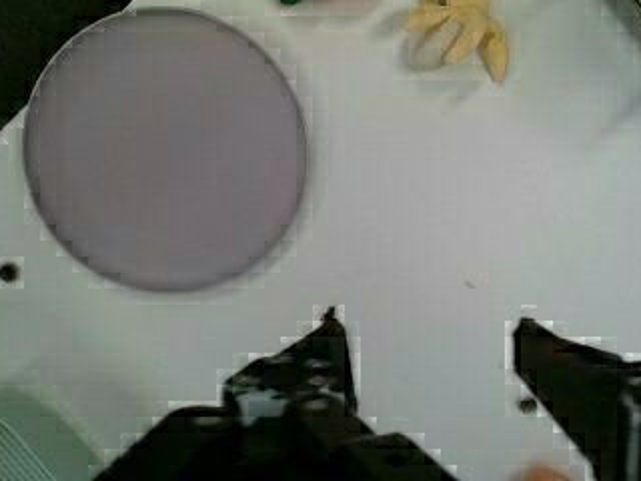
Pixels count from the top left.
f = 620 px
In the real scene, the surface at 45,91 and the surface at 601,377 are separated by 501 mm, point to point.
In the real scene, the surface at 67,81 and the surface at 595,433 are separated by 495 mm, point to point.
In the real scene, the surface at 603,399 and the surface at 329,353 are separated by 59 mm, point to point.
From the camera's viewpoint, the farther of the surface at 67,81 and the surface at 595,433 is the surface at 67,81.
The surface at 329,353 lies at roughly 138 mm from the camera.
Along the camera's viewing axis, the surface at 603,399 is 134 mm out.
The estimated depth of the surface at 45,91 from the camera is 514 mm.
